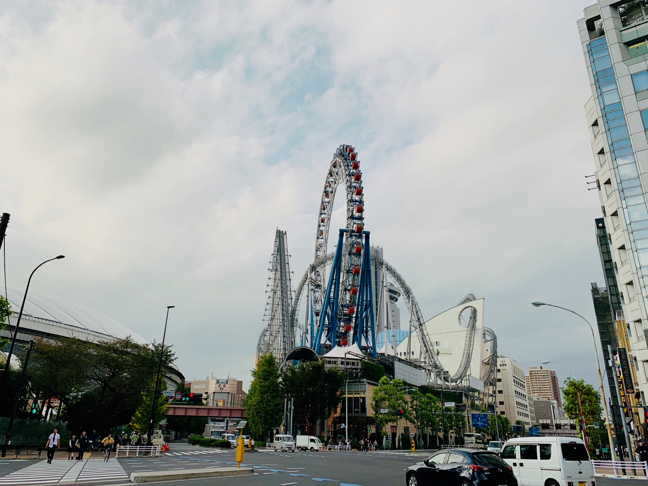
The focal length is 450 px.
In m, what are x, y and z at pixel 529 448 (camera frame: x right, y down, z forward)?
(7.65, 7.63, 16.59)

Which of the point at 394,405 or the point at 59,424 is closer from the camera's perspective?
the point at 59,424

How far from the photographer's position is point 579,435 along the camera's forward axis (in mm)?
54625

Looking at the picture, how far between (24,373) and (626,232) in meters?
49.7

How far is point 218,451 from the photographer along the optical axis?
45.5 meters

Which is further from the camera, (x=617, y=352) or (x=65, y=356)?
(x=65, y=356)

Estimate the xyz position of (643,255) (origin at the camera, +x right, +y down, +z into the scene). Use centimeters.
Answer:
(2670, 109, 3728)

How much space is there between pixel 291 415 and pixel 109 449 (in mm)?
38501

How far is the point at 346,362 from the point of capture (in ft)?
242

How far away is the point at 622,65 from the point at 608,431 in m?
33.3

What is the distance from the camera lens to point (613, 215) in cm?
4238

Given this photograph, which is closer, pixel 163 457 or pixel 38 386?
pixel 163 457

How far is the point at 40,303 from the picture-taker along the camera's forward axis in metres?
79.9

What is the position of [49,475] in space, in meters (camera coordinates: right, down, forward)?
(-11.28, 9.55, 18.30)

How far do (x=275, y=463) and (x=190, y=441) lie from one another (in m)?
41.1

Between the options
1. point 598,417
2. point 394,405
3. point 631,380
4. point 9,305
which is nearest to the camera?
point 9,305

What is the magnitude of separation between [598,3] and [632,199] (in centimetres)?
2220

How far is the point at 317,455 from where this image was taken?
127 feet

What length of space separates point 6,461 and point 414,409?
176 feet

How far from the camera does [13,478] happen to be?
16781 millimetres

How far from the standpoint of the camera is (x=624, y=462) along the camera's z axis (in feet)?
82.2

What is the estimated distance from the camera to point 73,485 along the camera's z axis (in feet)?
49.6

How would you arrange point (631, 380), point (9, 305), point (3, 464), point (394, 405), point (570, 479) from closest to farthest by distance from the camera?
point (570, 479) → point (3, 464) → point (9, 305) → point (631, 380) → point (394, 405)
